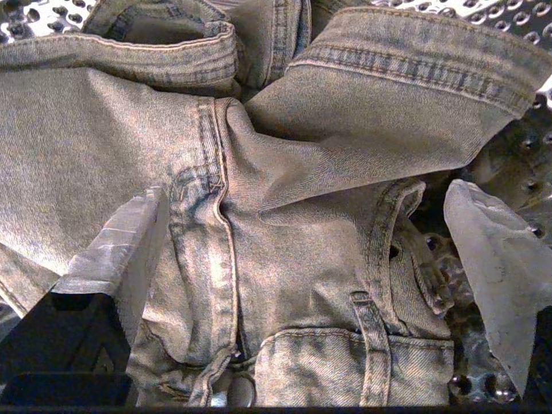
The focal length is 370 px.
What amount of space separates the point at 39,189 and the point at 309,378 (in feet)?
0.547

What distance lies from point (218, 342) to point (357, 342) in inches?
3.17

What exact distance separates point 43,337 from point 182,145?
16.8 centimetres

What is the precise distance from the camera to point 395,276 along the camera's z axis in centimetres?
17.9

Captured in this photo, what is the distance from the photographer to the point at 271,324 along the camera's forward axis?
21.2 centimetres

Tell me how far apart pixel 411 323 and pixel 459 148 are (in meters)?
0.094

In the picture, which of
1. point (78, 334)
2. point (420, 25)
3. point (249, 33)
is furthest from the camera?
point (249, 33)

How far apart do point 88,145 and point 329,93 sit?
0.459ft

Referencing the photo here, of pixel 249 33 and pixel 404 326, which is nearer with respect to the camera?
pixel 404 326

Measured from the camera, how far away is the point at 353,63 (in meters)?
0.191

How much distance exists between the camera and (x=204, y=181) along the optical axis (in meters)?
0.230

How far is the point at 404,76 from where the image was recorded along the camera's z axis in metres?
0.185

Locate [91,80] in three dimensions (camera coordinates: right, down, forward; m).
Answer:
(-0.109, -0.075, 0.219)

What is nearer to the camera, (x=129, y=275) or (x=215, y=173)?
(x=129, y=275)

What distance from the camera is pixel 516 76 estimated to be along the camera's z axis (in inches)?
7.06

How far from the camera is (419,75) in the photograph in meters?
0.183

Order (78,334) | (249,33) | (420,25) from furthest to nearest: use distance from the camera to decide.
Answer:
(249,33) → (420,25) → (78,334)

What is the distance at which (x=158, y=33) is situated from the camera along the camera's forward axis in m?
0.300

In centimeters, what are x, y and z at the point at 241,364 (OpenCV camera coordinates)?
(-2.0, 9.1, 21.3)

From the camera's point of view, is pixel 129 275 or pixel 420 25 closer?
pixel 129 275

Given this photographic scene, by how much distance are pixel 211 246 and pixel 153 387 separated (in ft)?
0.275

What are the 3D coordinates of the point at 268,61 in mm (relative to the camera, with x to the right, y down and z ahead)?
(-6, -107, 274)

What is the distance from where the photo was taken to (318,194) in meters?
0.187
